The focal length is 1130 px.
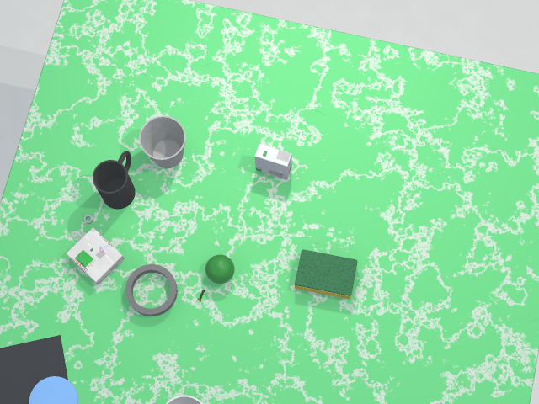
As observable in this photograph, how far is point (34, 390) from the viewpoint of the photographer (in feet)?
6.492

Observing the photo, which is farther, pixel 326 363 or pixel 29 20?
pixel 29 20

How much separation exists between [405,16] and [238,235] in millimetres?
1203

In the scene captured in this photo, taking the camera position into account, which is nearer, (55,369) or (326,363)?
(55,369)

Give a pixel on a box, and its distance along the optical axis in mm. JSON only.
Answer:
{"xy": [95, 256], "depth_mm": 2189}

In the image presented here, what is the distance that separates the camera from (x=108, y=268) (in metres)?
2.182

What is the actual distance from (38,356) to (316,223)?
1.967 feet

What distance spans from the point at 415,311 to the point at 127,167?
632mm

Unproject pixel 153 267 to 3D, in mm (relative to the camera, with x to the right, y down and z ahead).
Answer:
(-225, 127, 2186)

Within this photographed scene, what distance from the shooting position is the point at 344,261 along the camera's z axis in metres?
2.169

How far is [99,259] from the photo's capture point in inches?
86.11

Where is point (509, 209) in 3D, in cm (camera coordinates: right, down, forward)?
(47.6, 1.4, 223.2)

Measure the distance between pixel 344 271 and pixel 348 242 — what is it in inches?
3.03

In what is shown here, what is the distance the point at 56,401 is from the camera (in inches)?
77.66

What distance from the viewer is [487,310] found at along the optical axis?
85.74 inches

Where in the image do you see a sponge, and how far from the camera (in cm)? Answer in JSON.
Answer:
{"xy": [326, 273], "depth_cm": 216.3}

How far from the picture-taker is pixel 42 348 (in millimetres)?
2002

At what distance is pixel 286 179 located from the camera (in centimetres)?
225.3

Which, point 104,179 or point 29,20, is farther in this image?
point 29,20
